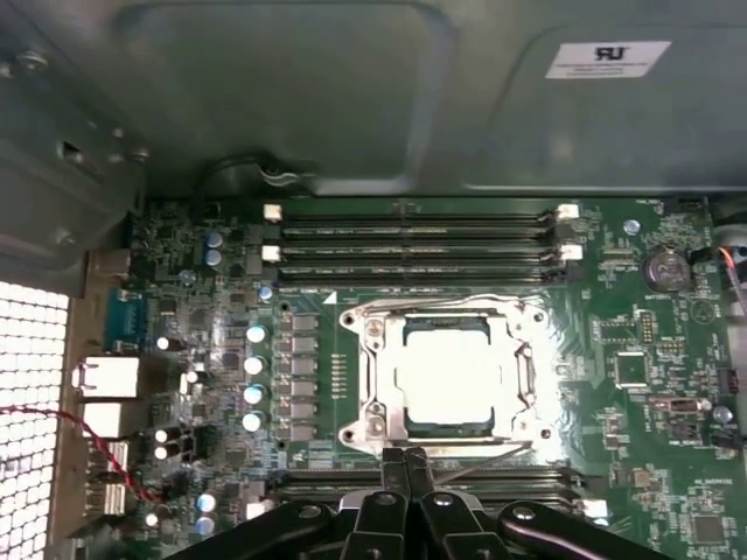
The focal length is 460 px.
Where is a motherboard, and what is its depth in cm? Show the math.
Location: (535, 341)
Edges: (141, 378), (738, 378)
Apparent size = 738 − 141 = 597 px
Physical size ≈ 28.1 cm
Distance from the camera = focal length × physical size ÷ apparent size = 460 × 28.1 ÷ 597 = 21.7 cm
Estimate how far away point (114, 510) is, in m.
0.201
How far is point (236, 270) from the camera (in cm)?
23.3
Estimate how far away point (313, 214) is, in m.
0.238
